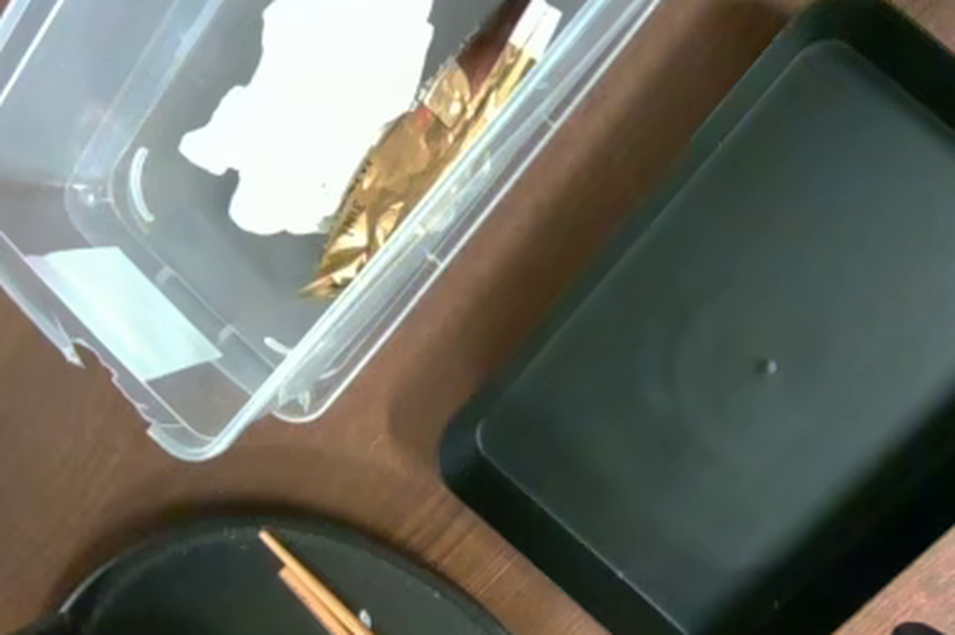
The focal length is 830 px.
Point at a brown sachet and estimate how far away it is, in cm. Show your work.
Pixel: (427, 138)
Endpoints: (321, 262), (545, 3)
Span in the image = sqrt((545 - 321)^2 + (262 - 3)^2) = 342 px
Real span: about 15.3 cm
Distance from the camera = focal length * real span / span in the image = 830 * 15.3 / 342 = 37.1 cm
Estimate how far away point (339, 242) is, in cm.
38.8
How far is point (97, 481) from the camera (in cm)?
48.7
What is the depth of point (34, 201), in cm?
39.9
